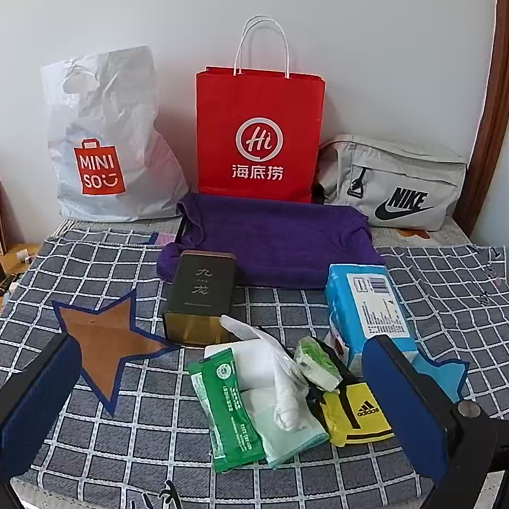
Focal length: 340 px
Pushing the grey checked cloth located at x=143, y=460 to the red paper bag located at x=259, y=120 moves it, in depth from the camera, farther
If the red paper bag located at x=259, y=120 were picked up and set down at the grey checked cloth located at x=143, y=460, it would have traveled across the image to the left.
The dark box located at x=201, y=294 reaches the red paper bag located at x=259, y=120 after moving, by the camera's directions, 9.2 centimeters right, 27.9 centimeters up and 17.1 centimeters forward.
In image terms, the vertical direction the dark box located at x=201, y=294 must move to reach the grey checked cloth located at x=143, y=460 is down.
